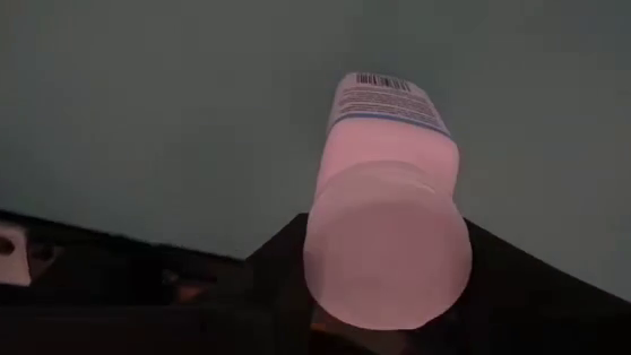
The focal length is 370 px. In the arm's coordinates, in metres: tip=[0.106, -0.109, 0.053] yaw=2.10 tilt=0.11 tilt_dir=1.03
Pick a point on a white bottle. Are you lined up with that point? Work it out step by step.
White bottle: at (387, 233)
Where the gripper would land: (380, 232)
Gap right in the picture ≈ -0.004 m
Gap up in the picture ≈ 0.022 m
Picture right, in the arm's axes = (cos(yaw), sin(yaw)) = (cos(2.10), sin(2.10)) = (-0.505, 0.863)
Picture up, in the arm's axes = (-sin(yaw), cos(yaw)) = (-0.863, -0.505)
Move = gap right · picture right + gap up · picture up = -0.004 · (-0.505, 0.863) + 0.022 · (-0.863, -0.505) = (-0.017, -0.015) m
New position = tip + move = (0.106, -0.109) + (-0.017, -0.015) = (0.089, -0.124) m
Length of the move = √((-0.017)² + (-0.015)²) = 0.023 m
Lined up (within 0.02 m)? 0.023 ≥ 0.02, so no
